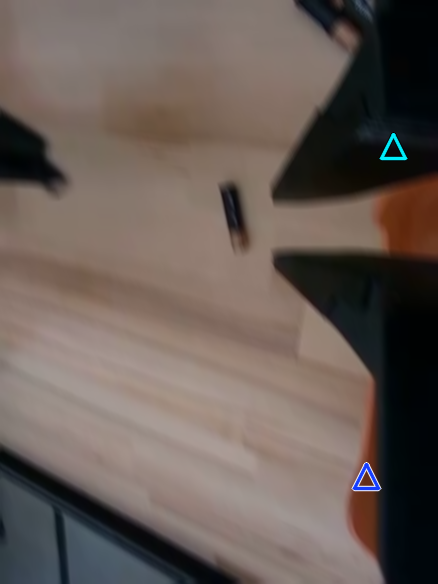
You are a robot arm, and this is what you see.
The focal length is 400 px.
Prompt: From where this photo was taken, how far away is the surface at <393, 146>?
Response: About 0.066 m.

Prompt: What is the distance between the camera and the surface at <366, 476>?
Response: About 0.214 m.

